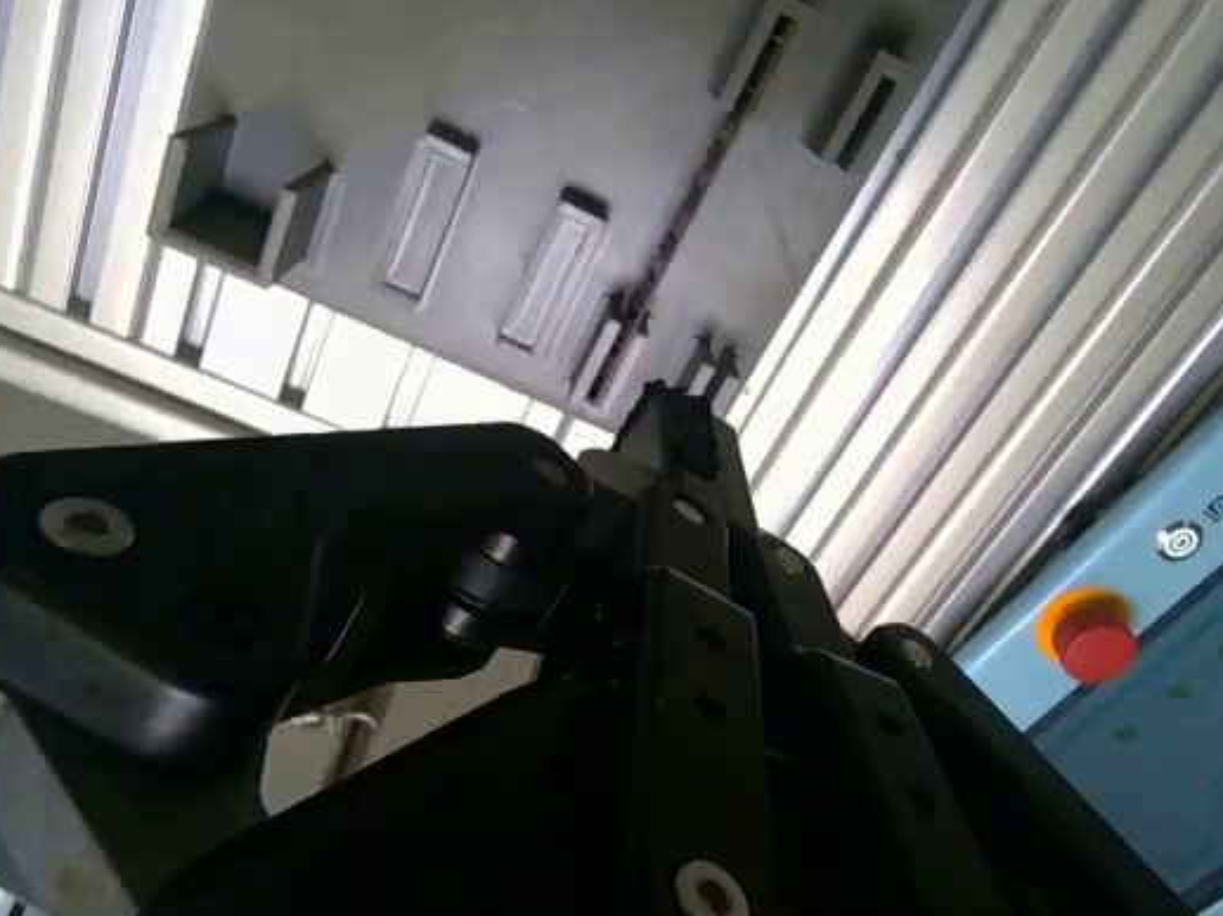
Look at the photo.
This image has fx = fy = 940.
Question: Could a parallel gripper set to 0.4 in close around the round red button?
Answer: no

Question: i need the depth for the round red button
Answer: around 13.9 in

